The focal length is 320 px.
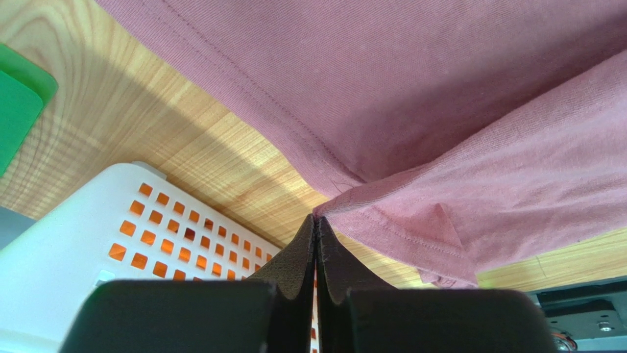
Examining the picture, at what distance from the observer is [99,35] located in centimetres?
13.0

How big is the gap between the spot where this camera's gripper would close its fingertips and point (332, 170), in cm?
3.7

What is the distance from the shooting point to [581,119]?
12.7 cm

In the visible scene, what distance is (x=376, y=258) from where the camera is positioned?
262 mm

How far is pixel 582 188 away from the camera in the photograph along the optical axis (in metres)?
0.170

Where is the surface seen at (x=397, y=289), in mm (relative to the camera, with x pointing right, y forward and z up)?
(8, 33, -11)

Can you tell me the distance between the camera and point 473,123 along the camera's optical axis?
148mm

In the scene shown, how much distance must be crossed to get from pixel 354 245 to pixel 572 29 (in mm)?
183

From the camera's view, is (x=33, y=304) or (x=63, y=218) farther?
(x=63, y=218)

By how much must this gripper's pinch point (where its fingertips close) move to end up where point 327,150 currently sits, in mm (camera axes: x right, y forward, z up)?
(6, 21, 34)

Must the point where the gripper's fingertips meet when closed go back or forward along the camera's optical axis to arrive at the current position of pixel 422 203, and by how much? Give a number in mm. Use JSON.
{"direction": "forward", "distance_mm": 34}

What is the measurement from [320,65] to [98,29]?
92 millimetres

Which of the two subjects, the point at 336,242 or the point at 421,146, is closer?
the point at 336,242

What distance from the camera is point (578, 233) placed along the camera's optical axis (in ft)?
0.658

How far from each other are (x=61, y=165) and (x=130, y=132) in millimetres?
67

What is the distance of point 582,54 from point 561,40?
0.011 meters

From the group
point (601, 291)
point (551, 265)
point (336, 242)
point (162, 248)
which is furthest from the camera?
point (601, 291)

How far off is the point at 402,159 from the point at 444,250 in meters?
0.080

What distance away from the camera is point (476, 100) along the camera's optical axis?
14.0 cm

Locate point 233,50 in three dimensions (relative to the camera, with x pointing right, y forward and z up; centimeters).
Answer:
(-3.5, 13.1, 5.4)

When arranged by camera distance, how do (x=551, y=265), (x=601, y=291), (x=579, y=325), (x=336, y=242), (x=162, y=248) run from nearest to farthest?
(x=336, y=242) < (x=162, y=248) < (x=551, y=265) < (x=601, y=291) < (x=579, y=325)

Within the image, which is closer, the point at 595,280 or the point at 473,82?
the point at 473,82

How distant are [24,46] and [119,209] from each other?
80 millimetres

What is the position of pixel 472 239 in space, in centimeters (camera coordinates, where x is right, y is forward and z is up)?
(10.5, 21.5, -4.0)

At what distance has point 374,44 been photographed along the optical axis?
12.5cm

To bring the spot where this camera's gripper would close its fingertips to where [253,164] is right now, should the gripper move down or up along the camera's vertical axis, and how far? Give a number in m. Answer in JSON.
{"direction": "up", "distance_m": 0.028}

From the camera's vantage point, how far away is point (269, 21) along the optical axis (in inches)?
4.77
